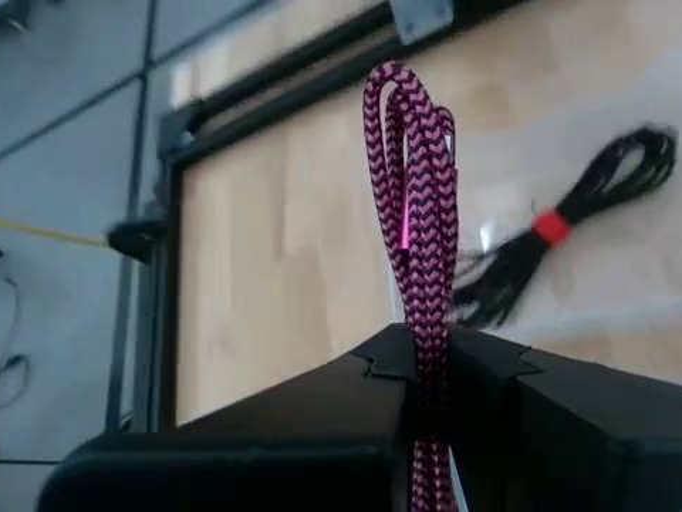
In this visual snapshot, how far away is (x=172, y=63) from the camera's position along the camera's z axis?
2196mm

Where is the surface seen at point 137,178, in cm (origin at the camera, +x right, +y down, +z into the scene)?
(-85.5, -32.6, 200.7)

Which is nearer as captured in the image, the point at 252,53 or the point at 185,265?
the point at 185,265

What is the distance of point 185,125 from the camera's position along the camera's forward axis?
1.700 feet

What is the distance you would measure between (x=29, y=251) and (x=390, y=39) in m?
2.316

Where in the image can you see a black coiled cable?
[563, 233]

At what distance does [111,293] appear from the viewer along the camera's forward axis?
5.974 feet

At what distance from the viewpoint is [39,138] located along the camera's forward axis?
2.559 metres

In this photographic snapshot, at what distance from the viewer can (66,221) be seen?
7.041 feet

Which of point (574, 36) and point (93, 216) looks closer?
point (574, 36)

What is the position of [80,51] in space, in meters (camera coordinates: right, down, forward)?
(-1.447, -1.136, 2.671)

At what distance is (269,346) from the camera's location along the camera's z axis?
0.386 metres

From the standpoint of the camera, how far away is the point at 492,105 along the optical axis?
364 millimetres

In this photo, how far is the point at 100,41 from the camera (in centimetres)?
260.5

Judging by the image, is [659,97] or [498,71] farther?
[498,71]

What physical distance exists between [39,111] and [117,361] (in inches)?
69.31

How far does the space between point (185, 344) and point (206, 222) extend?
0.124 meters

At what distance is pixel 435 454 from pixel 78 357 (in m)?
1.993
